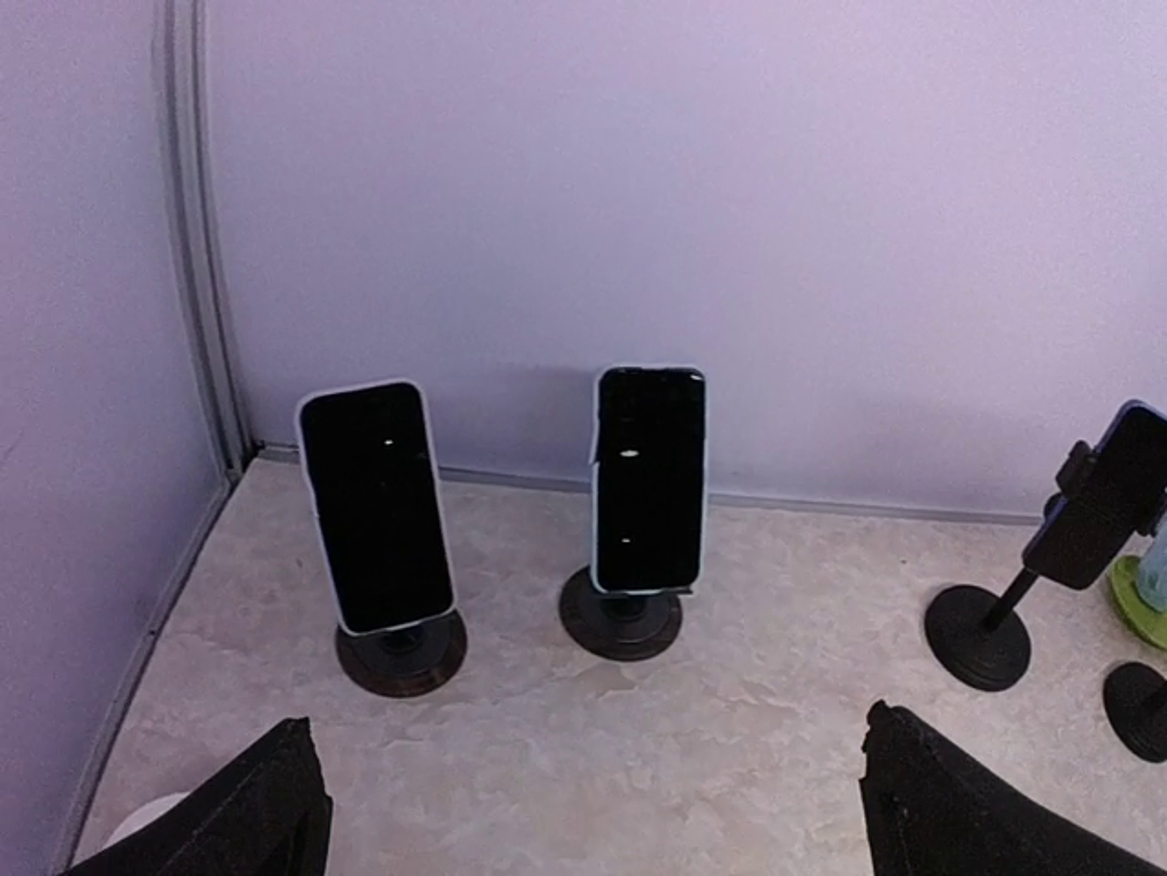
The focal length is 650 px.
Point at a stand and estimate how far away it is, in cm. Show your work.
Position in the image: (622, 628)
Opposite edges: (560, 602), (675, 637)
Span in pixels = √((675 - 560)² + (637 - 602)²) = 120 px
Physical span ≈ 9.0 cm
Depth = focal length · physical span / span in pixels = 650 · 9.0 / 120 = 48.8 cm
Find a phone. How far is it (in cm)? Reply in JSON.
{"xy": [367, 451], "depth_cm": 33.9}
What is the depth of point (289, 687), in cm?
38.5
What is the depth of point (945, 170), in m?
0.430
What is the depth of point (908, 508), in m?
0.645
